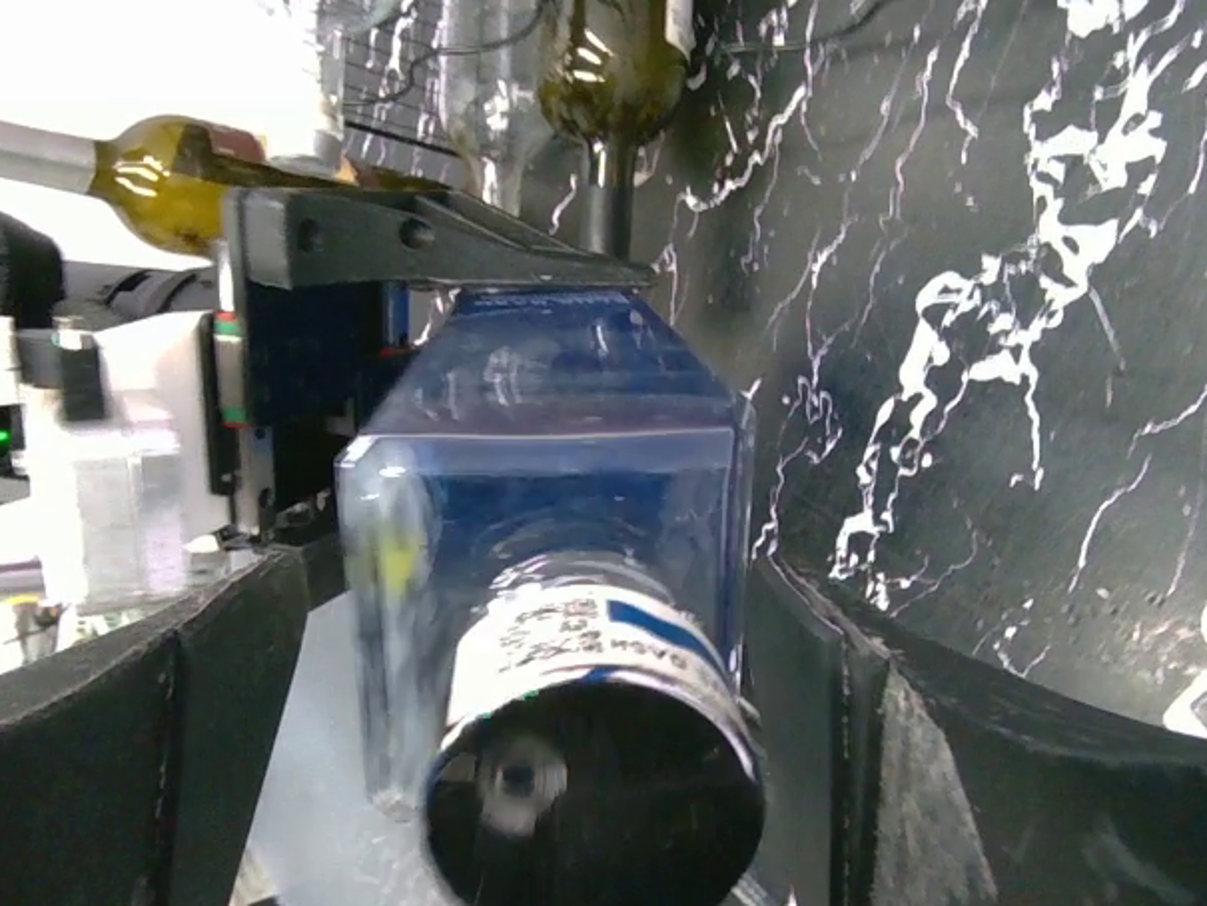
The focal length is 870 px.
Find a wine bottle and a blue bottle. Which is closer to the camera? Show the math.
Wine bottle: pixel (162, 172), depth: about 44.8 cm
Blue bottle: pixel (543, 471), depth: about 15.0 cm
Compare the depths: 15.0 < 44.8
Answer: blue bottle
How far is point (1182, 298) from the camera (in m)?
0.288
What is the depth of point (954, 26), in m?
0.341
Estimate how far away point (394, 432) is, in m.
0.151
